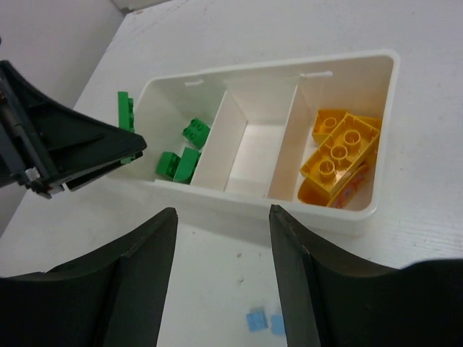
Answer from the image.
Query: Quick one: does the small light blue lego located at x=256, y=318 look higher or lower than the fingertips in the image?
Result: Lower
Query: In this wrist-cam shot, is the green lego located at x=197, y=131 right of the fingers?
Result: No
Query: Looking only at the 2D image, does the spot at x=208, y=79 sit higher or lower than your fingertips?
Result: Higher
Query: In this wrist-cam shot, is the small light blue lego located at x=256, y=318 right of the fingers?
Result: Yes
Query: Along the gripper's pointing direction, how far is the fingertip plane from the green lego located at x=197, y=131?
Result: 8.5 in
